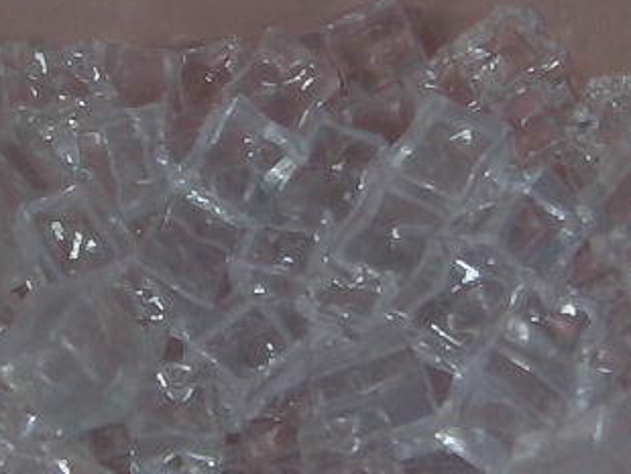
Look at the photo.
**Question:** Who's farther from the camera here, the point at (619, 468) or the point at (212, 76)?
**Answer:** The point at (212, 76)

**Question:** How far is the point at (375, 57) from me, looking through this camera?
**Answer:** 24.9 centimeters

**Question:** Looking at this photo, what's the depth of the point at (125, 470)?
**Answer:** 18.1 centimeters

